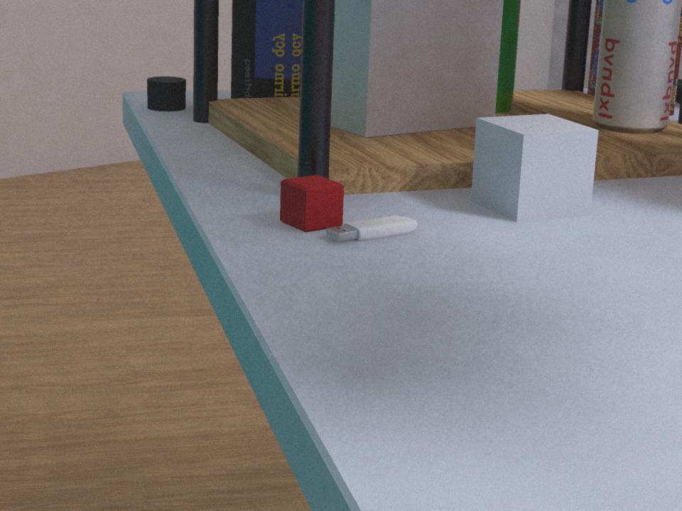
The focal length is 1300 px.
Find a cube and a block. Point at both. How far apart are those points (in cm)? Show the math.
Cube: pixel (533, 167), depth ≈ 72.3 cm
Block: pixel (311, 203), depth ≈ 68.7 cm
Gap across the image ≈ 12.5 cm
Depth gap = 72.3 - 68.7 = 3.6 cm
Straight-line distance = sqrt(gap across the image^2 + depth gap^2) = sqrt(12.5^2 + 3.6^2) = 13.0 cm
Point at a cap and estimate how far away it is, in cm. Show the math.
Position in the image: (166, 94)
Edges: (147, 93), (185, 93)
Apparent size = 185 - 147 = 38 px
True size ≈ 3.0 cm
Depth = focal length * true size / apparent size = 1300 * 3.0 / 38 = 102.6 cm
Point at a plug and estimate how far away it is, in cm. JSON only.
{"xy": [372, 228], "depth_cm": 68.1}
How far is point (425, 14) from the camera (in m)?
0.86
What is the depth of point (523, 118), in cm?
76.2
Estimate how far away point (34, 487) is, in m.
1.77
